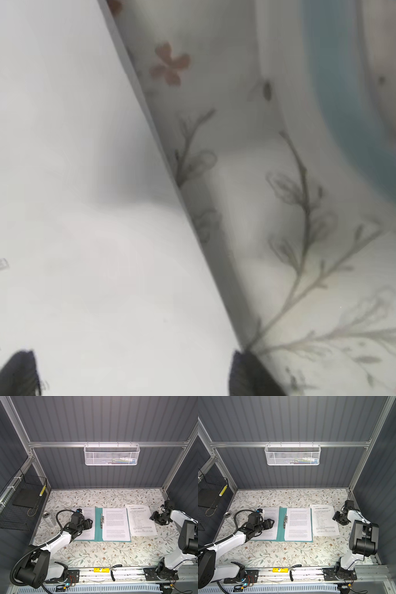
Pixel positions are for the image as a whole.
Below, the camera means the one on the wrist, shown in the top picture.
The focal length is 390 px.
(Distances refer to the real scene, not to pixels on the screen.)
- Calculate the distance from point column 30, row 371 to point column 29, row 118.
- 7.5 cm
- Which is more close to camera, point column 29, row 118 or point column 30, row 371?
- point column 30, row 371
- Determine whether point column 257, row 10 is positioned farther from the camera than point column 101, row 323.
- no
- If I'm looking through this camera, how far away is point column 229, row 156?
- 11.7 cm
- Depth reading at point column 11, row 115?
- 12.5 cm
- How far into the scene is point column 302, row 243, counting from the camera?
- 12.0 cm
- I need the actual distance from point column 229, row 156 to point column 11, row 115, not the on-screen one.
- 7.5 cm
